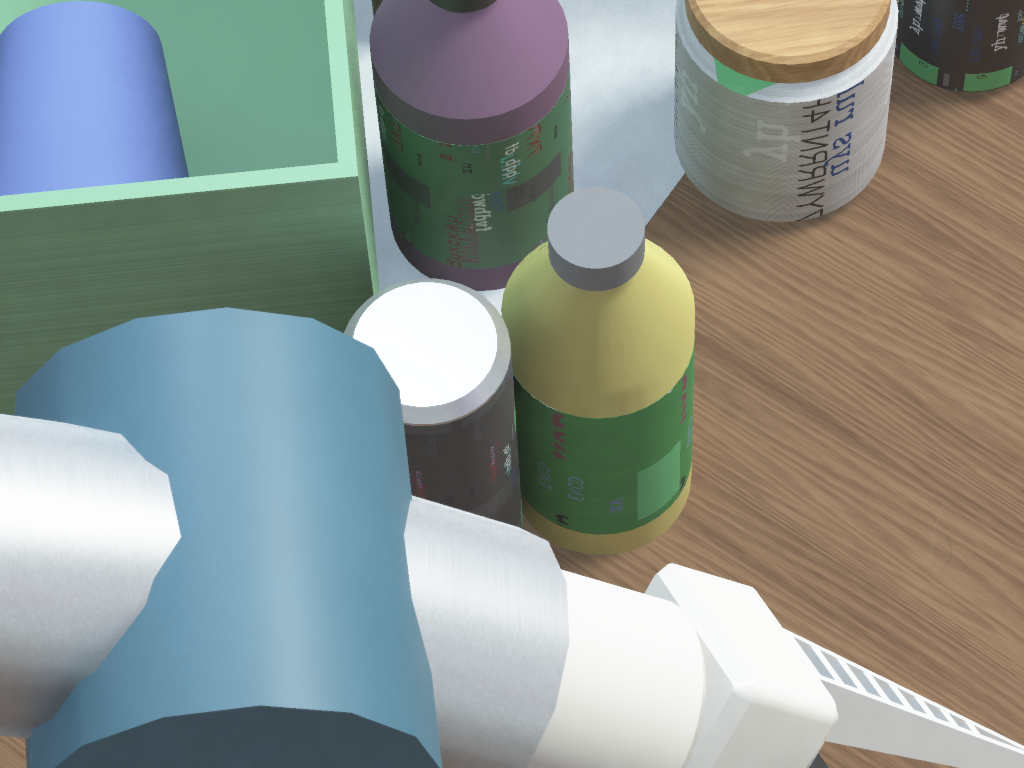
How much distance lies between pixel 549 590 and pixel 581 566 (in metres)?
0.402

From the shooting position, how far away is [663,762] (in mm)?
771

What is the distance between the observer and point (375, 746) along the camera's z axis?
704mm

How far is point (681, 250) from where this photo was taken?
3.996ft

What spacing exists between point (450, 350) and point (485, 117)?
0.109 metres

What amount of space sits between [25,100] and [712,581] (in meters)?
0.441

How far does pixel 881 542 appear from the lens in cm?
115.5

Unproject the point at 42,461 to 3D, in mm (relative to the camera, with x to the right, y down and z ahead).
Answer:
(-96, 16, 693)

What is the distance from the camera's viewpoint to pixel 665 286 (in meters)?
1.062

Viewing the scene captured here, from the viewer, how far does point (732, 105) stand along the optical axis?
3.811 ft

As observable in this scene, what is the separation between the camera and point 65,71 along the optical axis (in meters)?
1.170

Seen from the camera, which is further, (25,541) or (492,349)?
(492,349)

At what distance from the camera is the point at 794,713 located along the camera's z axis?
0.775m

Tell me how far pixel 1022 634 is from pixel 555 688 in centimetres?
42.2

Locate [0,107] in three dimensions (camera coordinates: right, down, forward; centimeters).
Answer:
(-17.8, -9.6, 117.6)

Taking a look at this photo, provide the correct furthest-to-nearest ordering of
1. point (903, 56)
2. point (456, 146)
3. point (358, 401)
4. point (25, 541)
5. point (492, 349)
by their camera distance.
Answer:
1. point (903, 56)
2. point (456, 146)
3. point (492, 349)
4. point (358, 401)
5. point (25, 541)

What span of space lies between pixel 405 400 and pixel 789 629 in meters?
0.182

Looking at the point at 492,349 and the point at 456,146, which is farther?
the point at 456,146

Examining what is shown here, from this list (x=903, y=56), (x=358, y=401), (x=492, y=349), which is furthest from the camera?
(x=903, y=56)

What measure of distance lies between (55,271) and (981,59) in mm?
362

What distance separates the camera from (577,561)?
1.155 metres

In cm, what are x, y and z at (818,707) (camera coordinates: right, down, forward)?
(7.1, 7.5, 77.8)
